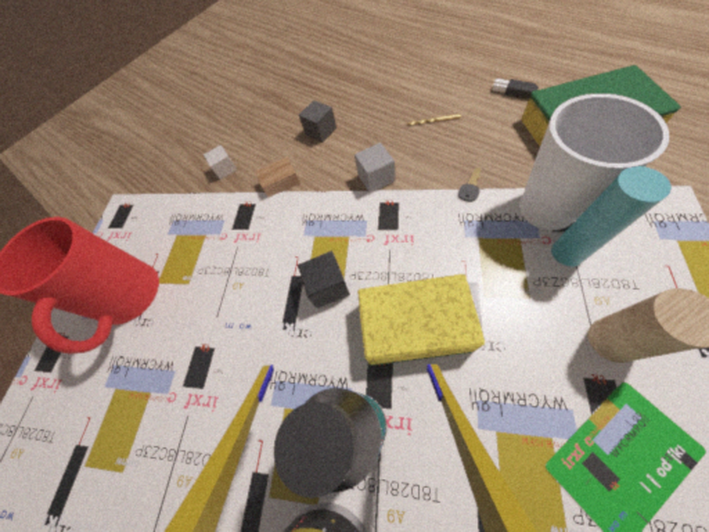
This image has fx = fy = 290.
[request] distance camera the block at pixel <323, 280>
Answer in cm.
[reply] 24.1 cm from the camera.
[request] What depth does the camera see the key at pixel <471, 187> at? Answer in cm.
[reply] The camera is 29.5 cm from the key at pixel <471, 187>.
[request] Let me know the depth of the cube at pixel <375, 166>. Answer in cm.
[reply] I'd estimate 28.8 cm.
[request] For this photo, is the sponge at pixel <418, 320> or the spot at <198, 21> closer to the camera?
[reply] The sponge at pixel <418, 320> is nearer.
